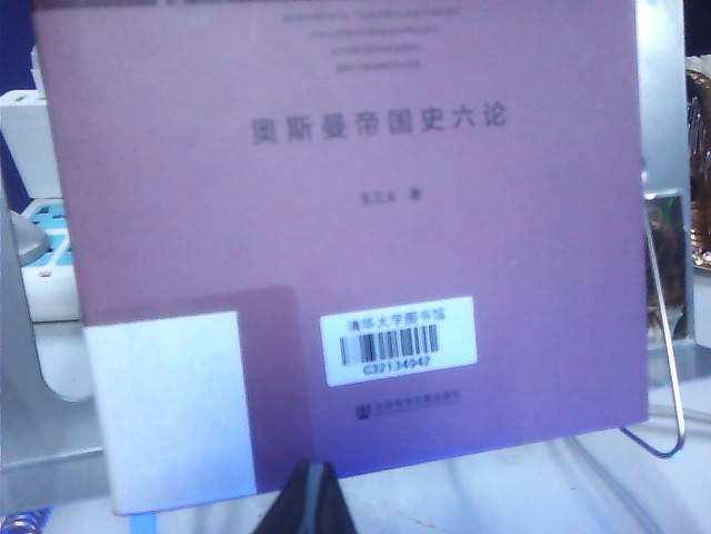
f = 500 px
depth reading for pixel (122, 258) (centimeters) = 12
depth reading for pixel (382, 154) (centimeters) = 12
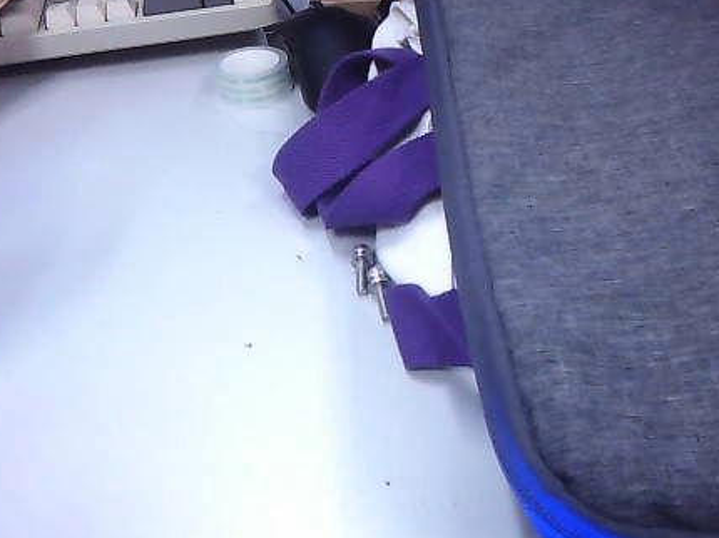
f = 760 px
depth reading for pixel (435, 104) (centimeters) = 30
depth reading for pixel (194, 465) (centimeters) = 26
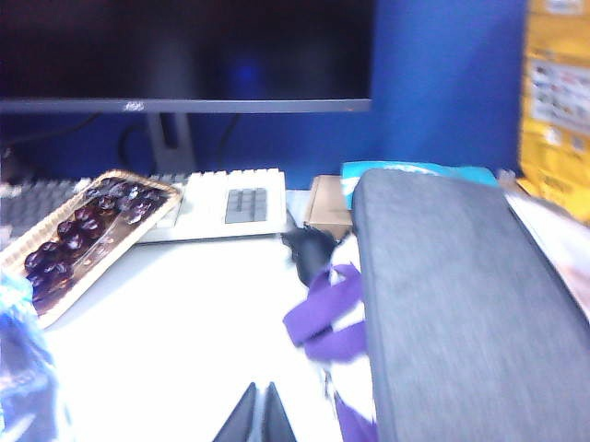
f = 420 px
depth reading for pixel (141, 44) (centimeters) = 53
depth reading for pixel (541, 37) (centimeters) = 53
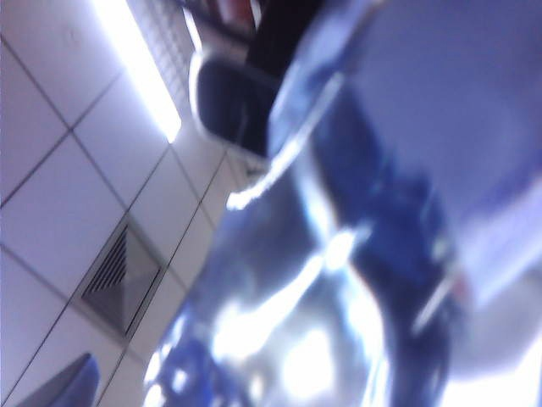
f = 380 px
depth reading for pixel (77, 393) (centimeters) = 8
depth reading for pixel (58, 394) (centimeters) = 8
